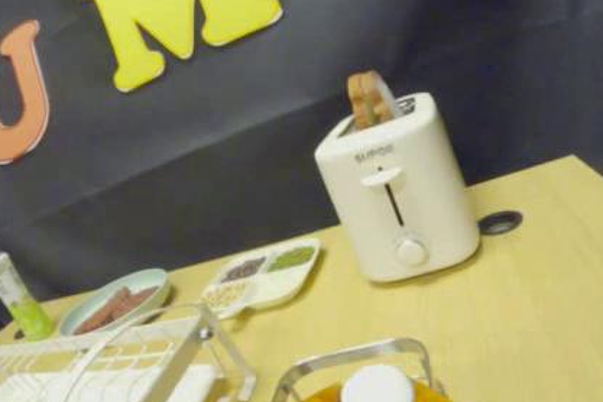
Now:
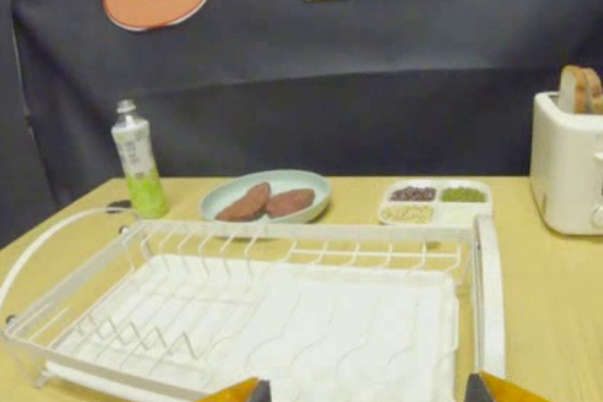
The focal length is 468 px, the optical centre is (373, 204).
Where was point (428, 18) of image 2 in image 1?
[240, 70]
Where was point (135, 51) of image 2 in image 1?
[11, 182]
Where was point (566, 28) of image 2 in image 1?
[382, 30]
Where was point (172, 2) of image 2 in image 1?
[24, 127]
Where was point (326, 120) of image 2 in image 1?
[180, 206]
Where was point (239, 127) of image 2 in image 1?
[113, 232]
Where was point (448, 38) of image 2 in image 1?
[261, 86]
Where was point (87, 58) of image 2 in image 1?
out of view
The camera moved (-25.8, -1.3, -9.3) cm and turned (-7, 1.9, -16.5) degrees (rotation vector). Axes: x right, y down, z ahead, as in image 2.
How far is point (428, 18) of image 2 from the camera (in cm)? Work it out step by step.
In image 1: (240, 70)
Lens distortion: too large to triangulate
Depth by eye ~ 77.1 cm
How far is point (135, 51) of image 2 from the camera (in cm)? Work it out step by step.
In image 1: (11, 182)
Lens distortion: too large to triangulate
Depth by eye ~ 83.3 cm
